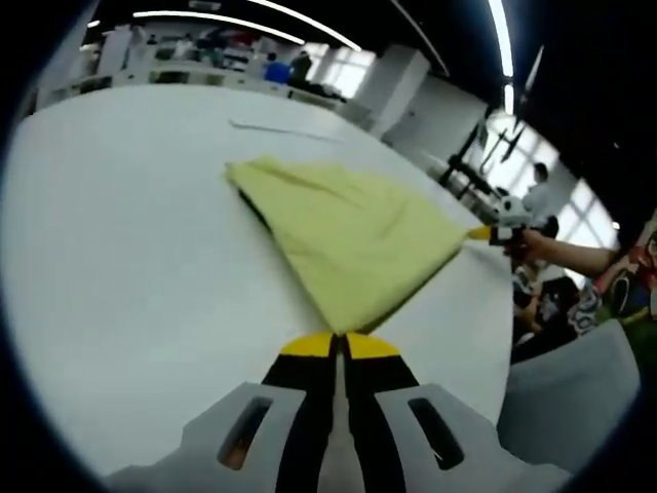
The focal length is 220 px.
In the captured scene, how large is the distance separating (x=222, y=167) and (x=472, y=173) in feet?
3.072

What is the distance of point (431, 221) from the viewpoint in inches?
13.89

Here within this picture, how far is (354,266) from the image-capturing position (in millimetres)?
170

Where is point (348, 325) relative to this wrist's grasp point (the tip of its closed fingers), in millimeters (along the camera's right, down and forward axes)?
(10, 0, 2)

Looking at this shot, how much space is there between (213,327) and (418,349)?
0.145 m

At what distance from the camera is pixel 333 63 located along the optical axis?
14.241 feet

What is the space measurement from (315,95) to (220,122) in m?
2.500

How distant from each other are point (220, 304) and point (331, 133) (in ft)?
1.933

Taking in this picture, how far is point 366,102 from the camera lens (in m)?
3.692

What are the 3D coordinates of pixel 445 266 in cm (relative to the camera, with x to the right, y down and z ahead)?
(14.7, 3.4, 27.1)

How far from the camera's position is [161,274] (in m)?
0.101

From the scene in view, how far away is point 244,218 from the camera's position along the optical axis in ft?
0.567

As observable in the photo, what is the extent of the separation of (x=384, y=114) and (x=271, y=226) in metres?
4.279

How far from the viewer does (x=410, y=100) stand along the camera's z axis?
3672mm

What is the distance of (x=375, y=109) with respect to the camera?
3.609m

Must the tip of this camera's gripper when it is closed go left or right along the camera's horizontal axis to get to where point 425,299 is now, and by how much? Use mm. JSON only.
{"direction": "right", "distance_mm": 90}

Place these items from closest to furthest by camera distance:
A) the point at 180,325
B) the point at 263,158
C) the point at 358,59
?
the point at 180,325, the point at 263,158, the point at 358,59

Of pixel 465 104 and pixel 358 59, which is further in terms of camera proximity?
pixel 358 59

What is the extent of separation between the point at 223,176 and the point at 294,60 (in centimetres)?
494.8

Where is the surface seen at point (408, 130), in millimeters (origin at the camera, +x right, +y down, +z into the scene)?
(1608, -2500, 4308)

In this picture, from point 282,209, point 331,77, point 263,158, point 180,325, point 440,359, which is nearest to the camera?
point 180,325

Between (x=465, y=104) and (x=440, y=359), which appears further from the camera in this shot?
(x=465, y=104)

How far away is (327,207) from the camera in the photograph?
0.226m

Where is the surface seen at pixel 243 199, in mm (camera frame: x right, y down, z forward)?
(-88, -39, 190)

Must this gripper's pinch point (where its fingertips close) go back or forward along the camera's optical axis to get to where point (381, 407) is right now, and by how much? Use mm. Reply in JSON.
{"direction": "back", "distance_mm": 75}

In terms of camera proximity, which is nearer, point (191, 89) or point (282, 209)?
point (282, 209)

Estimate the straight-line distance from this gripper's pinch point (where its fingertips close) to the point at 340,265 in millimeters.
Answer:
51
